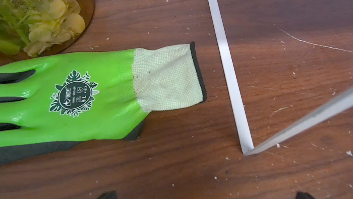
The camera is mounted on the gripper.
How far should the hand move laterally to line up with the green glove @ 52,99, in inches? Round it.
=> Around 5 in to the left.
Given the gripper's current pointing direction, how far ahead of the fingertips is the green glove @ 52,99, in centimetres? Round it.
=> Still 9 cm.
